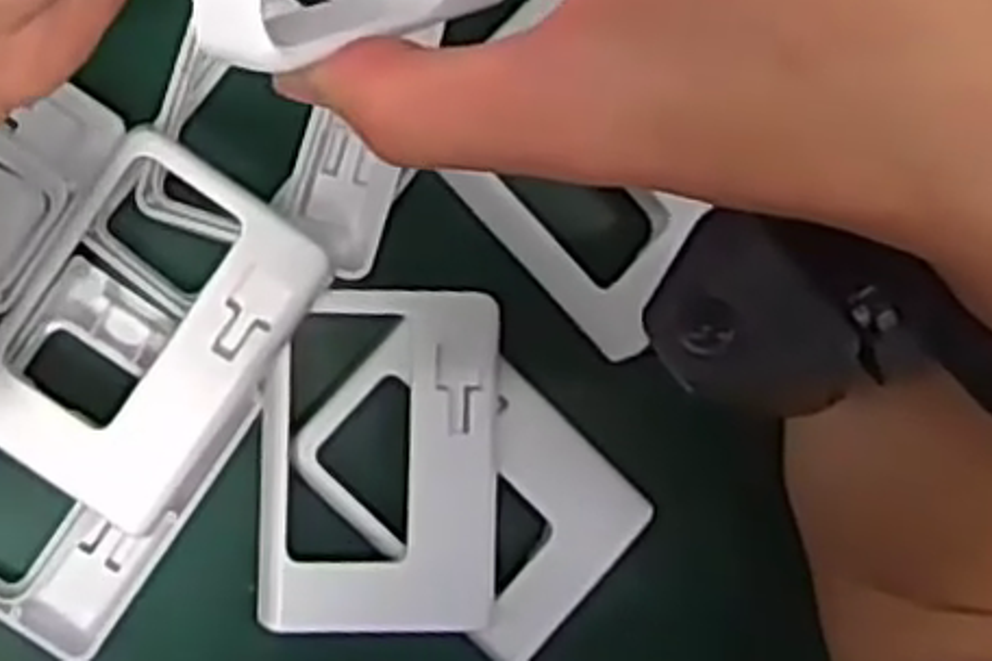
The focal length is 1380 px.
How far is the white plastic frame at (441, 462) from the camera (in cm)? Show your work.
Opposite edges: (377, 290), (377, 632)
Actual span: about 9.4 cm
Span in the image = 632 - 290 = 342 px
Depth = focal length * actual span / span in the image = 1380 * 9.4 / 342 = 37.9 cm
